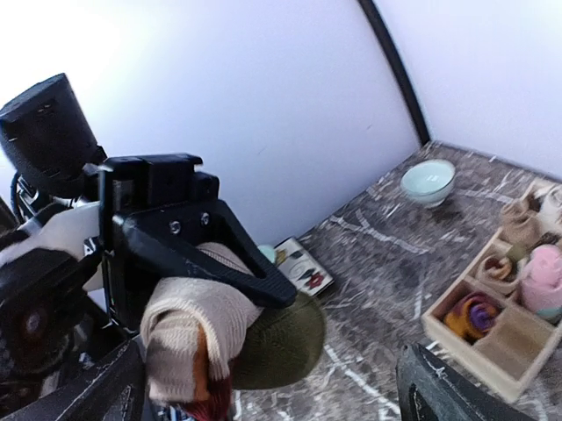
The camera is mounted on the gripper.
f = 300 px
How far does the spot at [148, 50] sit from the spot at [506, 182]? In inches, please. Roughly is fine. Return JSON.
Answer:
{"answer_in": 31}
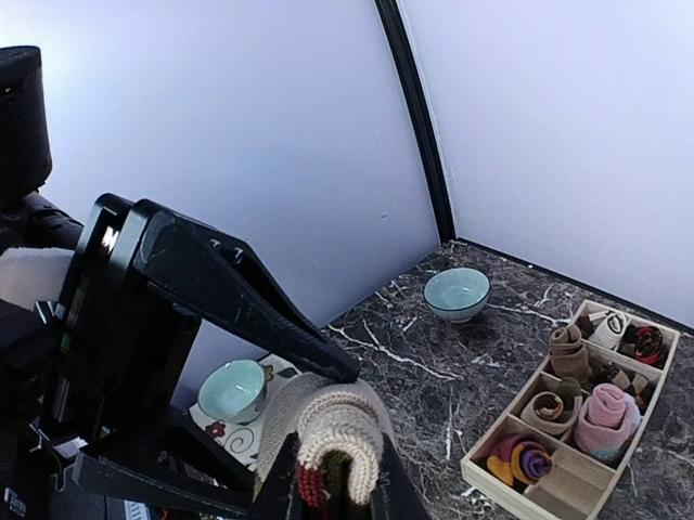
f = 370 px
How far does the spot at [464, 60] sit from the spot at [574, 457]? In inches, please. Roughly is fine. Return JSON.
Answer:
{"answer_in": 25}
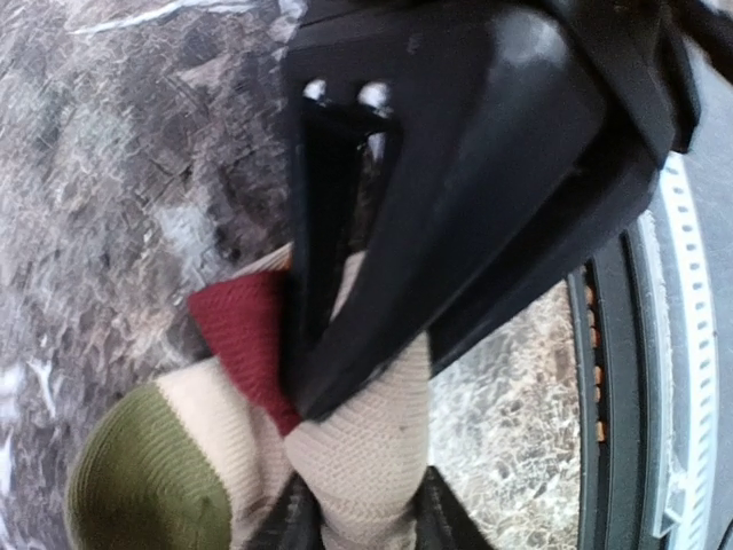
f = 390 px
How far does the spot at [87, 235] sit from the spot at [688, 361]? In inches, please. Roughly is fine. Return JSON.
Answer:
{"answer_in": 10}
